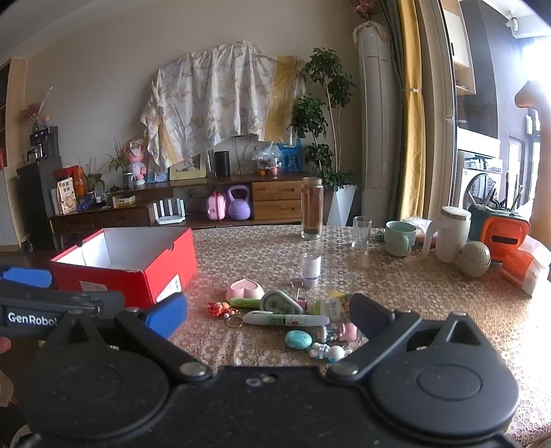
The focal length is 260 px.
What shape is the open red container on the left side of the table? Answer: Rectangular box
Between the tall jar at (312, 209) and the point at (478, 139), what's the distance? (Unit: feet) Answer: 6.2 feet
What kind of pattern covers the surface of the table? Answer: Fine speckles
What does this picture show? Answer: A black gripper reaches over a speckled table holding a red box, cups, jars and a cluster of small colourful objects, with a wooden cabinet, curtains and a tall plant in the room behind.
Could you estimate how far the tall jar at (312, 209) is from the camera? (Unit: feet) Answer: 2.4 feet
